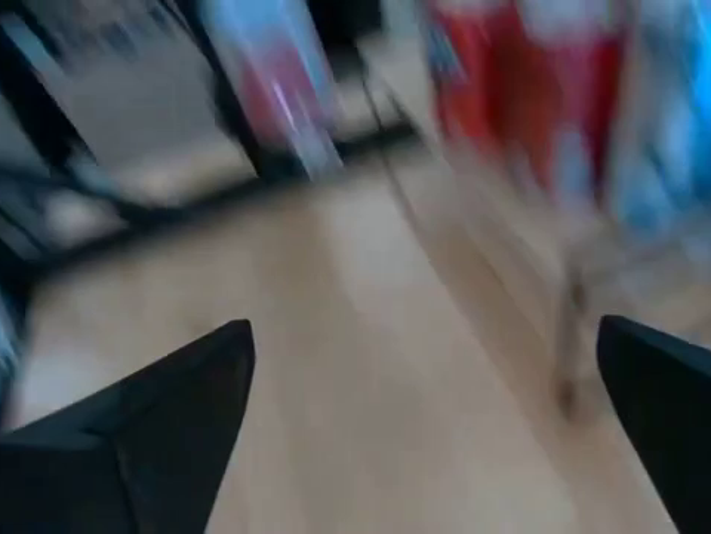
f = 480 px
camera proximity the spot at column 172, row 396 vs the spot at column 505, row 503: the spot at column 172, row 396
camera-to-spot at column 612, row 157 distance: 26.7 centimetres
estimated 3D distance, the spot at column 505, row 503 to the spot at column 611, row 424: 9.9 centimetres
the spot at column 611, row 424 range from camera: 34.6 centimetres
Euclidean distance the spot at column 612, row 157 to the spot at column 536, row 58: 7.1 centimetres
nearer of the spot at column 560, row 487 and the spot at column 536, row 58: the spot at column 536, row 58
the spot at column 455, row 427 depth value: 37.4 centimetres
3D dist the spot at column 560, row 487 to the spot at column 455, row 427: 8.4 centimetres
